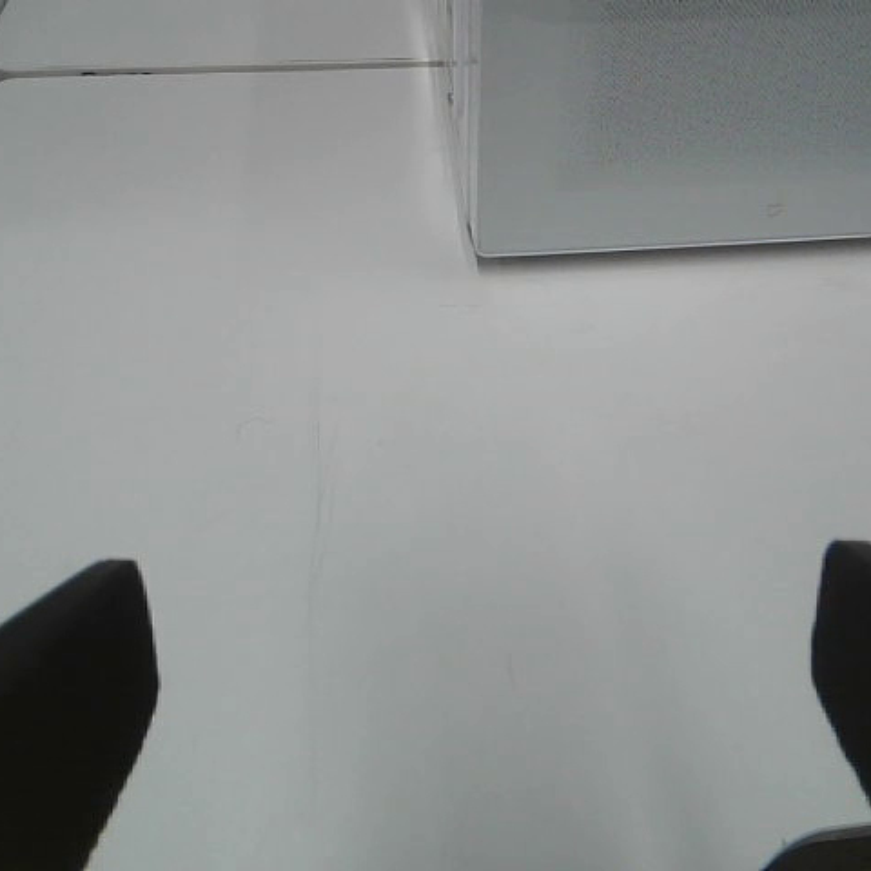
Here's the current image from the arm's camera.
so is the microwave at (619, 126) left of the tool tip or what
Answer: No
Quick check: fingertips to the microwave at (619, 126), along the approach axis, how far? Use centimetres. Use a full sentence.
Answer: Depth-wise, along the approach, the microwave at (619, 126) lies in front of the fingers by 37.5 cm.
